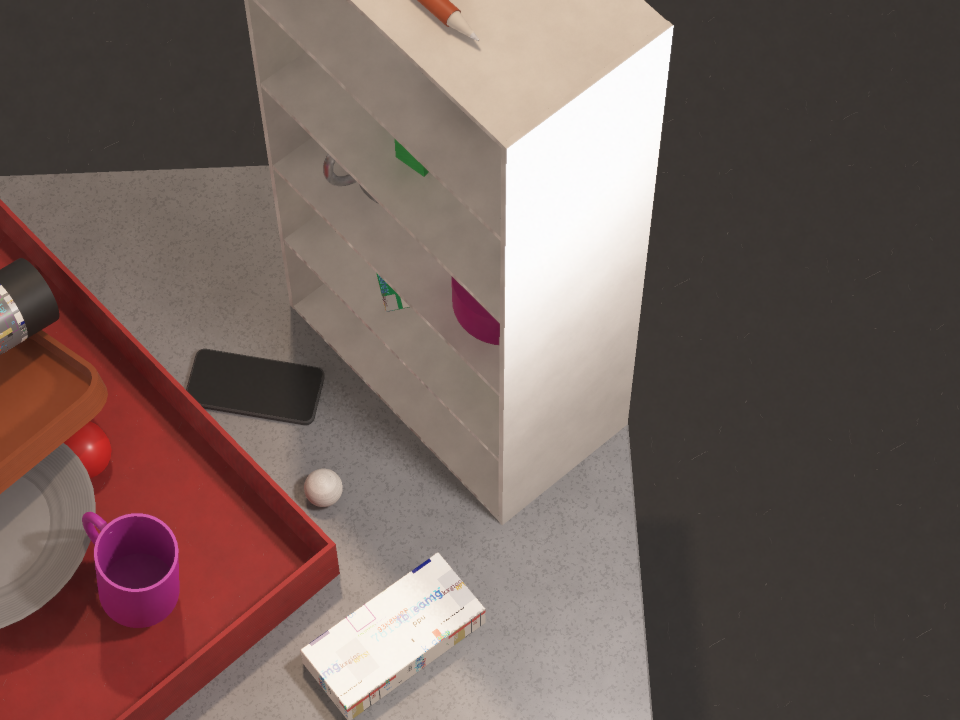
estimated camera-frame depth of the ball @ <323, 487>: 2.43 m
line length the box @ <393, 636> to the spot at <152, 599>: 0.24 m
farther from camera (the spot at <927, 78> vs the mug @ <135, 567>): The spot at <927, 78>
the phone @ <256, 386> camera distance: 2.52 m
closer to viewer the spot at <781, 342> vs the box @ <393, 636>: The box @ <393, 636>
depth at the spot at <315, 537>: 2.39 m
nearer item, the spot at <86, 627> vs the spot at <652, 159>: The spot at <652, 159>
